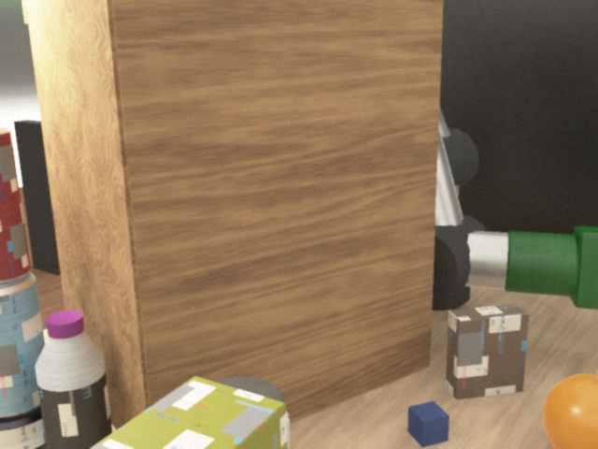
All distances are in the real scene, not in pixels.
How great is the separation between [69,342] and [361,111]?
325 mm

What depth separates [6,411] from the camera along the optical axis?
23.16 inches

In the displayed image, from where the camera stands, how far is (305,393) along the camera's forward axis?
2.102 ft

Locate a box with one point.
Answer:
(486, 351)

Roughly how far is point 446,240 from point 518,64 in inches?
19.35

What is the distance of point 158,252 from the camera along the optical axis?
1.702 feet

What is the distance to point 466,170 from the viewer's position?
0.873m

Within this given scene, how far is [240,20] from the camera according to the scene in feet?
1.694

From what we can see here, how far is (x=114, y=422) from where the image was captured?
2.085ft

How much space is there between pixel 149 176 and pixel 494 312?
0.373 metres

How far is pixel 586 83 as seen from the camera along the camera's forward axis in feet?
3.381

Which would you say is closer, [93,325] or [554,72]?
[93,325]

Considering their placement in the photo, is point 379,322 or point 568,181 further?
point 568,181

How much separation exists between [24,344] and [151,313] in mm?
141

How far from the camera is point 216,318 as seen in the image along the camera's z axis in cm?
56.3

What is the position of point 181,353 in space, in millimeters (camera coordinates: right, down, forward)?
(-98, 107, 551)

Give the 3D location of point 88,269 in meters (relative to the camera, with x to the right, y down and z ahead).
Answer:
(-0.197, 0.042, 0.618)

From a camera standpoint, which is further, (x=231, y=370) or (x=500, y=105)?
(x=500, y=105)
